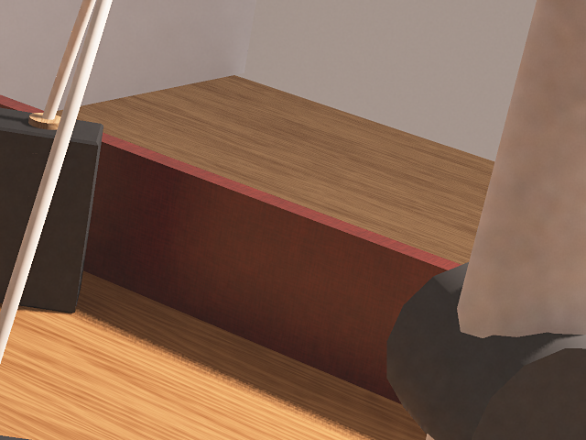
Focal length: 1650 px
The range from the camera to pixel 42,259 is 125 centimetres.
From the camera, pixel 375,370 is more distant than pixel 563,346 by 43 centimetres.
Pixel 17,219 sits 124 centimetres from the camera.
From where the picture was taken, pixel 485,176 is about 509 centimetres away.
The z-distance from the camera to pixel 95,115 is 497 centimetres.
